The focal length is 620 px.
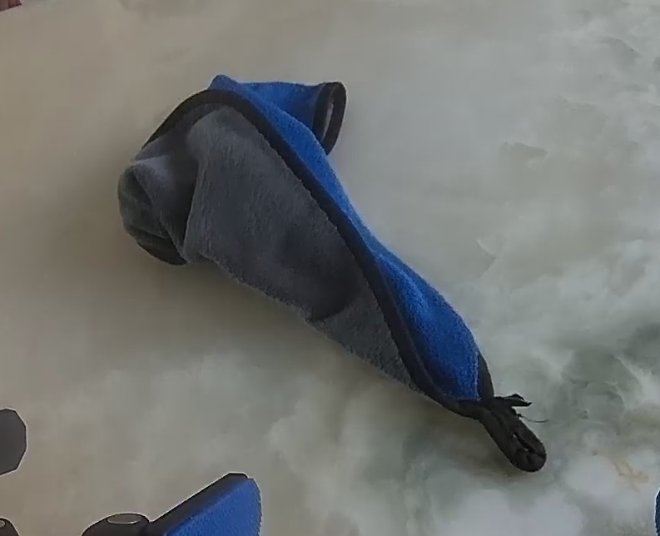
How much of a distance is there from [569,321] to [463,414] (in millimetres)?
87

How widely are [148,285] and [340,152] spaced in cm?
16.2

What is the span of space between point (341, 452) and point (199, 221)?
0.145m

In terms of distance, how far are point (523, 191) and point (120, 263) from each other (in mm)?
268

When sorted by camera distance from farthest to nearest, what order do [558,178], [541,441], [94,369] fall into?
[558,178]
[94,369]
[541,441]

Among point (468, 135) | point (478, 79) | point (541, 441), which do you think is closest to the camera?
point (541, 441)

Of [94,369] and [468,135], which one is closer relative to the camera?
[94,369]

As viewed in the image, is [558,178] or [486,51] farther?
[486,51]

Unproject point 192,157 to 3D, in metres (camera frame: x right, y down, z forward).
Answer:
(-0.082, -0.065, 0.360)

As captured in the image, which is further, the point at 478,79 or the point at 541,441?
the point at 478,79

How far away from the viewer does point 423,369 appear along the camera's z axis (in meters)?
0.289

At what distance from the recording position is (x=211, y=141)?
358mm

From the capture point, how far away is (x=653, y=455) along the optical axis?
0.260m

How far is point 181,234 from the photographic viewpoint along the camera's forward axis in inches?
13.82

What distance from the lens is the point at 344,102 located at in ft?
1.545

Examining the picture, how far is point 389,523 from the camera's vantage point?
0.863 feet

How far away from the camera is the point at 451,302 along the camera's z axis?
340 mm

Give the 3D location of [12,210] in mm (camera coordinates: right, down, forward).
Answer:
(-261, -51, 461)

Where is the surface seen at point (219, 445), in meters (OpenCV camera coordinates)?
(-0.058, 0.087, 0.302)

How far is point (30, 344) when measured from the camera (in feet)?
1.200

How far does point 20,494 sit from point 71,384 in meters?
0.072

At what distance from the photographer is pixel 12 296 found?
0.397m

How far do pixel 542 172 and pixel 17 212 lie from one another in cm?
40.0
